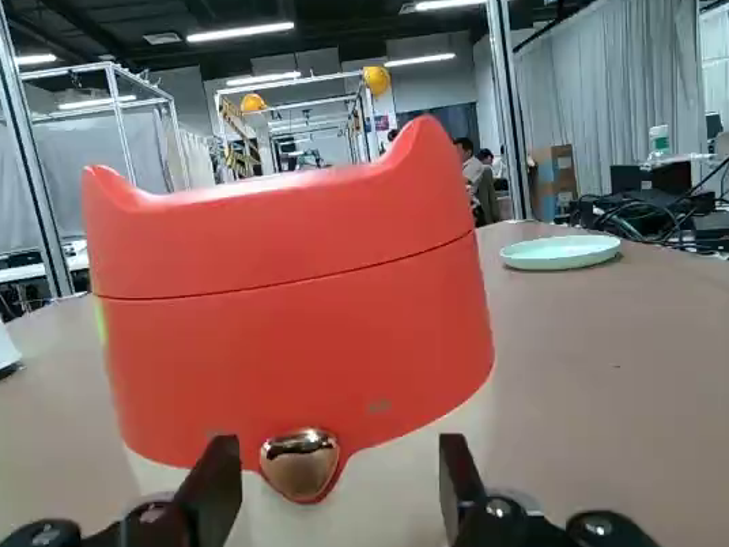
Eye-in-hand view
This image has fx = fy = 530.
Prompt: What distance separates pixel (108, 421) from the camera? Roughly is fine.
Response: 0.46 metres

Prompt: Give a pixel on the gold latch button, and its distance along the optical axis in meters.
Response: (301, 460), 0.18 metres

